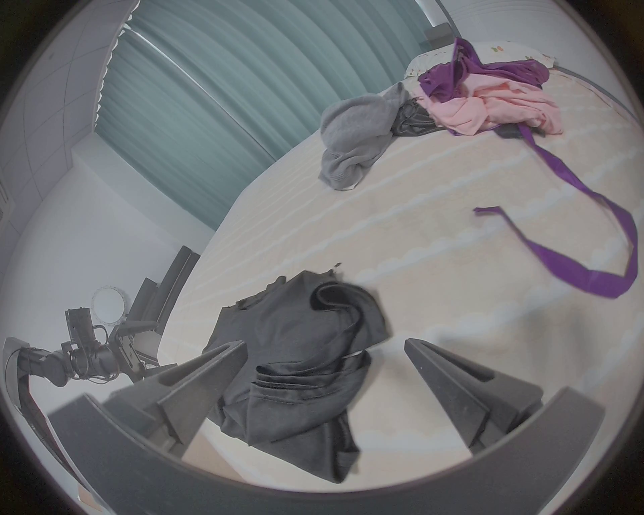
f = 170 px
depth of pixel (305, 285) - 197 mm
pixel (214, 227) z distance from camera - 2388 mm
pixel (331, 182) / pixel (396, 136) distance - 194 mm
